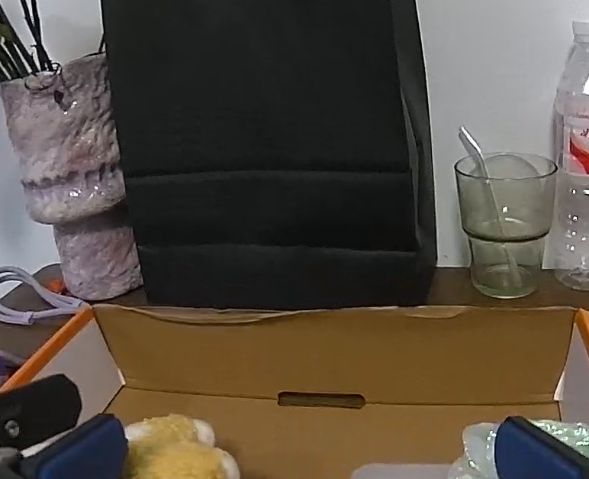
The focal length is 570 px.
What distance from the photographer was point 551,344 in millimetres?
307

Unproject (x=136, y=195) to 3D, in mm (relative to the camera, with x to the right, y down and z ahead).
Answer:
(-140, -40, 489)

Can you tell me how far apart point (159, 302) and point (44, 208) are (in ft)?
0.48

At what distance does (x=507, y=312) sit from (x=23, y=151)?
44.9cm

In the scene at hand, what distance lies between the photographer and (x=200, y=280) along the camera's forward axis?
497 millimetres

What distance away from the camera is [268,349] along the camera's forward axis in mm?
361

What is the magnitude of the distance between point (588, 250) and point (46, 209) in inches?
19.62

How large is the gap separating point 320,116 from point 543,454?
13.09 inches

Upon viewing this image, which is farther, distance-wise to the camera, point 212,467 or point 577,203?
point 577,203

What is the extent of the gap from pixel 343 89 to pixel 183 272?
0.717ft

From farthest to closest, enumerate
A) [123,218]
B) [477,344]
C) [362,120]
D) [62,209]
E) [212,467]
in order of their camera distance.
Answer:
[123,218] → [62,209] → [362,120] → [477,344] → [212,467]

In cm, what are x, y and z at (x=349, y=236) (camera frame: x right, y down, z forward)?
(4.2, -0.2, 43.4)

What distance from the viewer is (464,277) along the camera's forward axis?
0.50 meters

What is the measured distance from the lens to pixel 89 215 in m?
0.52

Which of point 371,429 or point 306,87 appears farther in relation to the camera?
point 306,87

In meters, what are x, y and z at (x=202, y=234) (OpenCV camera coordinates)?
(-0.079, -0.005, 0.484)

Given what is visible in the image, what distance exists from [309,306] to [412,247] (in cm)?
10.3

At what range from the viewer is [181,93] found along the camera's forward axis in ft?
1.46

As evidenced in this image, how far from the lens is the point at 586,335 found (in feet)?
0.89

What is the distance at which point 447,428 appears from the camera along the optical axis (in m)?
0.32

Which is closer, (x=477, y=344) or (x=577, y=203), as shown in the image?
(x=477, y=344)

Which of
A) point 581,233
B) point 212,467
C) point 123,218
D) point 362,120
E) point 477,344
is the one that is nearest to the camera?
point 212,467

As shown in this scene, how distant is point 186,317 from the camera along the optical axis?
36.7 centimetres
